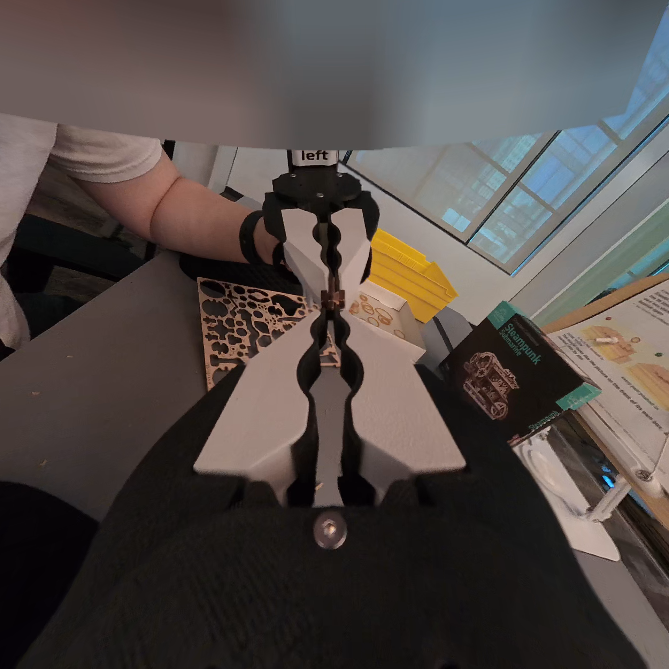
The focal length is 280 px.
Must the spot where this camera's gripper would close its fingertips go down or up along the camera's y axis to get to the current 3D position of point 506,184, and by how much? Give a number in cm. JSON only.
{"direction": "up", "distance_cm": 145.9}

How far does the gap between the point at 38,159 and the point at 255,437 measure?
333mm

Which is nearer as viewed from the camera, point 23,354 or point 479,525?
point 479,525

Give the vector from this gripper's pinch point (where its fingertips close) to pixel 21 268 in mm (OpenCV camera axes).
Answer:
(-509, -95, 305)

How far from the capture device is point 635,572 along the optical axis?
1.579 meters

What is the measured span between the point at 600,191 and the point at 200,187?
3754 millimetres

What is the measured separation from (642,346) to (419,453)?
511 millimetres

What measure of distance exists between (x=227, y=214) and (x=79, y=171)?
0.147 meters

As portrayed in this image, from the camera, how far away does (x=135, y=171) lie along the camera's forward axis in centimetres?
31.8

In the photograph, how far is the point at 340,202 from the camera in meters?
0.222

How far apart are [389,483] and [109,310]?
1.077ft

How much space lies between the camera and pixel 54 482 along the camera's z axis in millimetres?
176

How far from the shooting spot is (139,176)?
1.070ft

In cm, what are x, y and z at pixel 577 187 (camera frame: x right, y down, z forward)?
(238.7, -143.7, 275.3)

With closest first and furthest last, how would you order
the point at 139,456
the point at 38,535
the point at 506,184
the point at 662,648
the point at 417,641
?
the point at 417,641 < the point at 38,535 < the point at 139,456 < the point at 662,648 < the point at 506,184

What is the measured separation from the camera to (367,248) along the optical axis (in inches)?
7.52

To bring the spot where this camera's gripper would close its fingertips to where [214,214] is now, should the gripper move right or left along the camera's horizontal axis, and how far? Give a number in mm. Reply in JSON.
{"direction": "left", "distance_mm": 150}

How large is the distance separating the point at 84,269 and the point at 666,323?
2.804 feet

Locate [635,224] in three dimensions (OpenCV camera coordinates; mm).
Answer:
(2678, -977, 2495)

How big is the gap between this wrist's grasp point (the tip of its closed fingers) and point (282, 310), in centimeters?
25.7

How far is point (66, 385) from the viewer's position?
0.713 ft

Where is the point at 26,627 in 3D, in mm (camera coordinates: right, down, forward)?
(-137, 130, 124)

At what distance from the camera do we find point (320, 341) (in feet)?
0.424

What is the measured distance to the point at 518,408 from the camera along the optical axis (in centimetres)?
39.0

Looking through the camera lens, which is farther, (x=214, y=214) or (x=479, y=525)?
(x=214, y=214)

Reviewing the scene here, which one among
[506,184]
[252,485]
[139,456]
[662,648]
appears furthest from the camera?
[506,184]

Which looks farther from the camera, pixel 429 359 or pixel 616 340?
pixel 429 359
